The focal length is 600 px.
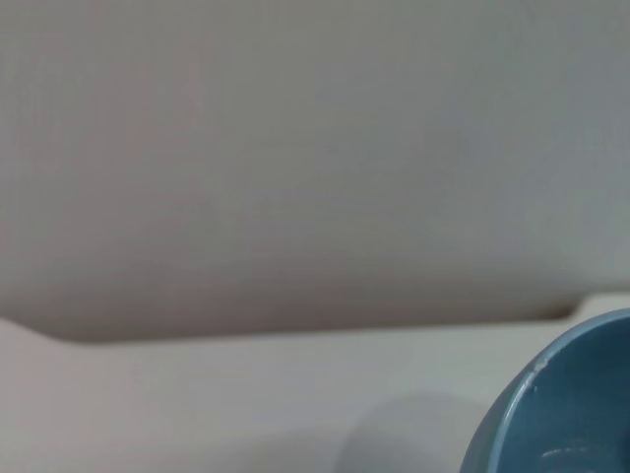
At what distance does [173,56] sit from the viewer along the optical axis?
230 mm

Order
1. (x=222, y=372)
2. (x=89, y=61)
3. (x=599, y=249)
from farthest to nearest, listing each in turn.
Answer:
(x=599, y=249) > (x=222, y=372) > (x=89, y=61)

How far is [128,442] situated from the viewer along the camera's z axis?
25.4 centimetres

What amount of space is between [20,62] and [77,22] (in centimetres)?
2.5

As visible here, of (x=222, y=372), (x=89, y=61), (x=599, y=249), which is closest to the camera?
(x=89, y=61)

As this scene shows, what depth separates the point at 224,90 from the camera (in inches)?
9.75

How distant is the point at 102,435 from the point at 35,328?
3.13 inches

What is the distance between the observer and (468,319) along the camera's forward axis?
1.442 feet

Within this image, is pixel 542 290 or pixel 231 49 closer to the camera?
pixel 231 49

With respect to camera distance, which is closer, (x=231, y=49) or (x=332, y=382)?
(x=231, y=49)

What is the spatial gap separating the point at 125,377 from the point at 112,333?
0.052 m

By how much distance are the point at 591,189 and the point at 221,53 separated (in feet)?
0.834

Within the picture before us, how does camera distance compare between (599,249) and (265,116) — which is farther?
(599,249)

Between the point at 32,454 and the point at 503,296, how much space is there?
12.52 inches

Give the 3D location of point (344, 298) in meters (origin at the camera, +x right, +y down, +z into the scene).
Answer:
(0.022, 0.037, 0.378)

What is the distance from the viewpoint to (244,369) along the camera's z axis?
303mm

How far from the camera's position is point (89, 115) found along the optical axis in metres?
0.234

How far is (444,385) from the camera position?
334mm

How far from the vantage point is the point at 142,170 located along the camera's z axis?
26.0 centimetres

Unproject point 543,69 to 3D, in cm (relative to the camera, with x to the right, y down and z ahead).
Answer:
(11.5, -8.3, 29.7)

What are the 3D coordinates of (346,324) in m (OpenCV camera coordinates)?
(0.026, 0.057, 0.398)

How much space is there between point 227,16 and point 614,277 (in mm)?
375

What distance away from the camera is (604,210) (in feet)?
1.296
